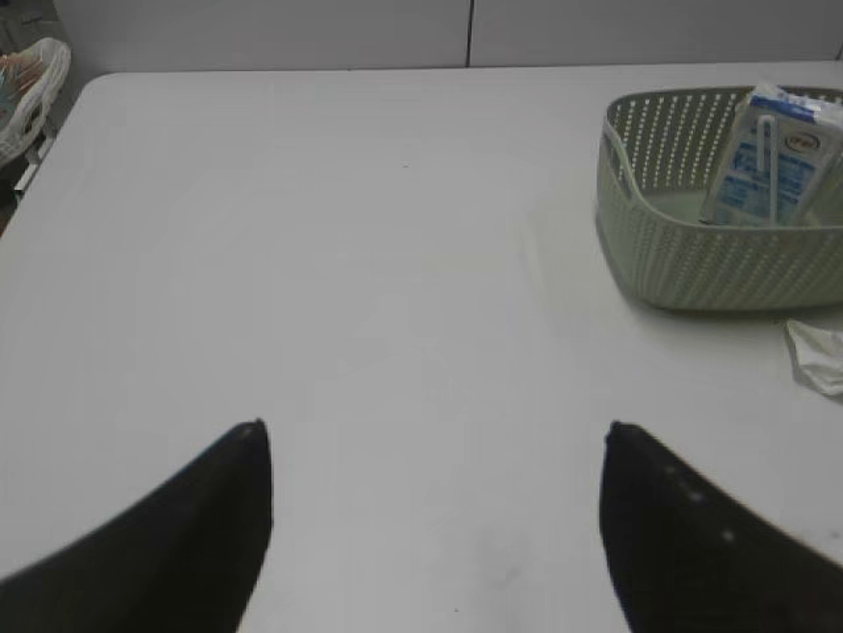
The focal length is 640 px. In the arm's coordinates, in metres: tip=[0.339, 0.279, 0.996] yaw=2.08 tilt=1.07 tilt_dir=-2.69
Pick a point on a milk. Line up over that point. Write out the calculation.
Milk: at (771, 156)
Where the gripper would land: below the picture
Offset right in the picture: about 0.248 m
Offset up in the picture: about 0.314 m
Picture right, in the arm's axes = (cos(yaw), sin(yaw)) = (cos(2.08), sin(2.08)) = (-0.487, 0.873)
Picture up, in the arm's axes = (-sin(yaw), cos(yaw)) = (-0.873, -0.487)
Move = offset right * picture right + offset up * picture up = 0.248 * (-0.487, 0.873) + 0.314 * (-0.873, -0.487) = (-0.395, 0.064) m
New position = tip + move = (0.339, 0.279) + (-0.395, 0.064) = (-0.056, 0.343) m
Length of the move = sqrt((-0.395)^2 + 0.064^2) = 0.400 m
Lined up already (within 0.02 m)? 0.400 >= 0.02, so no
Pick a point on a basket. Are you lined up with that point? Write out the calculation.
Basket: at (698, 257)
Where the gripper would land: below the picture
Offset right in the picture: about 0.193 m
Offset up in the picture: about 0.245 m
Picture right, in the arm's axes = (cos(yaw), sin(yaw)) = (cos(2.08), sin(2.08)) = (-0.487, 0.873)
Picture up, in the arm's axes = (-sin(yaw), cos(yaw)) = (-0.873, -0.487)
Move = offset right * picture right + offset up * picture up = 0.193 * (-0.487, 0.873) + 0.245 * (-0.873, -0.487) = (-0.308, 0.049) m
New position = tip + move = (0.339, 0.279) + (-0.308, 0.049) = (0.031, 0.328) m
Length of the move = sqrt((-0.308)^2 + 0.049^2) = 0.312 m
Lined up (within 0.02 m)? 0.312 >= 0.02, so no
